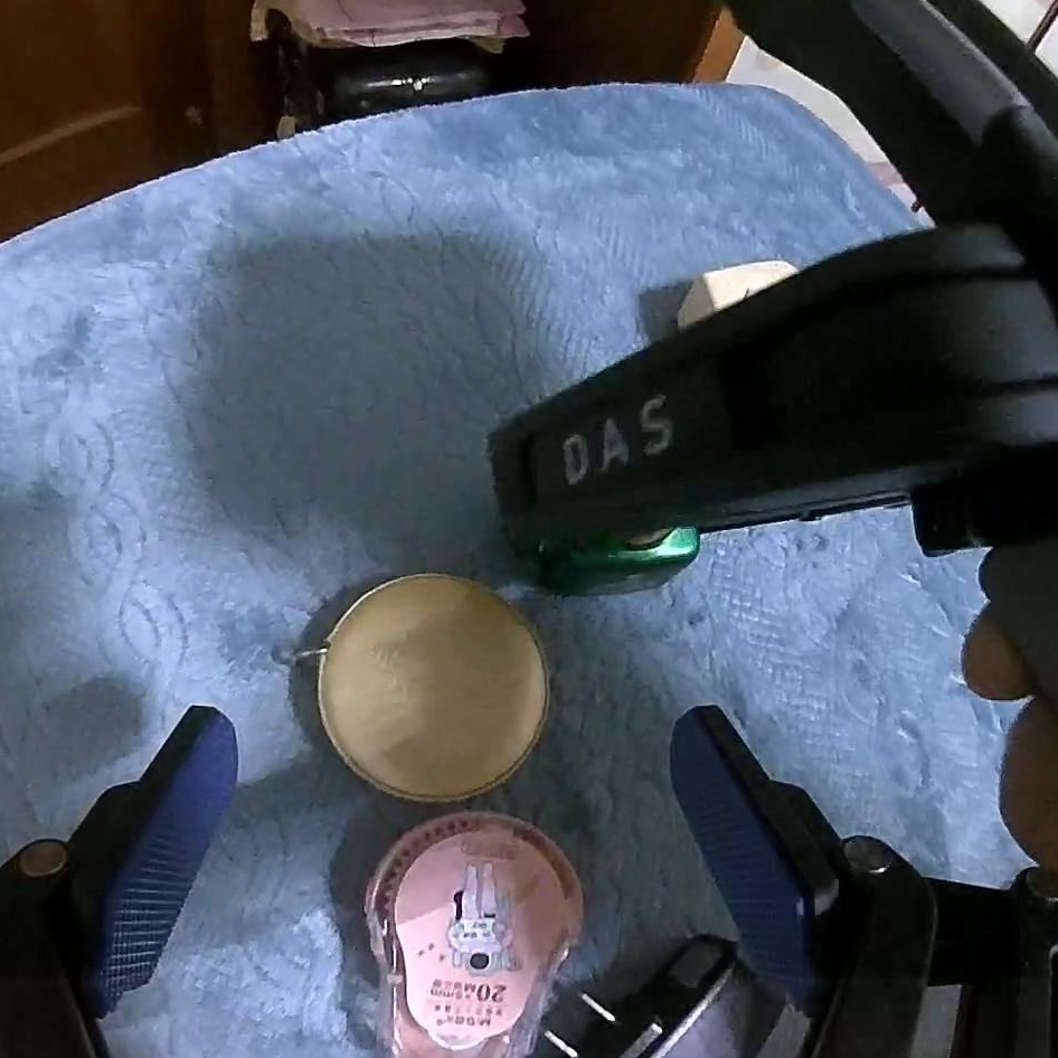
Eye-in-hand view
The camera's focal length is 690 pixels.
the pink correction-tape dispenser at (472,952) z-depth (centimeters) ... 12.8
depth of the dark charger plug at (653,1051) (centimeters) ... 11.7
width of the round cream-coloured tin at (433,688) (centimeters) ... 5.3
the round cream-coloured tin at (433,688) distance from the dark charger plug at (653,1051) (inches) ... 4.0
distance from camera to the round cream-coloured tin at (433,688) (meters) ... 0.151
